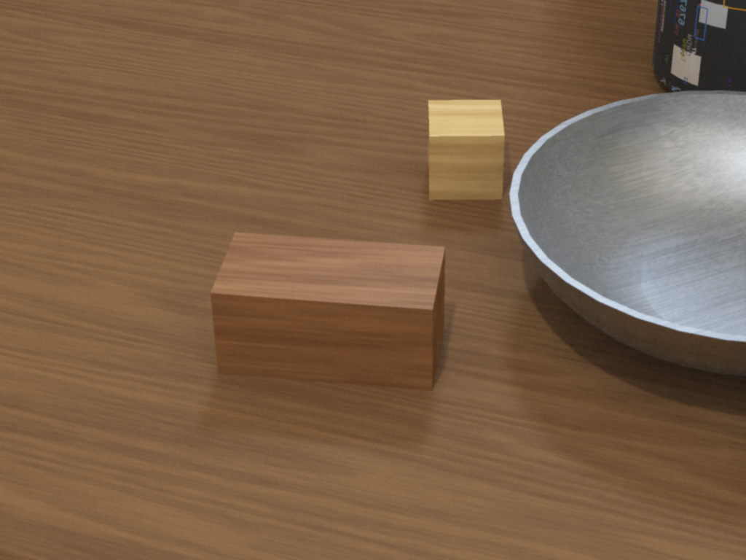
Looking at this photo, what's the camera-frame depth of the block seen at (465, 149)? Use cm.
63.7 cm
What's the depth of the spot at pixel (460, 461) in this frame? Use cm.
51.8 cm
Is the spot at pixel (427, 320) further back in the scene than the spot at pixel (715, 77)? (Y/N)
N
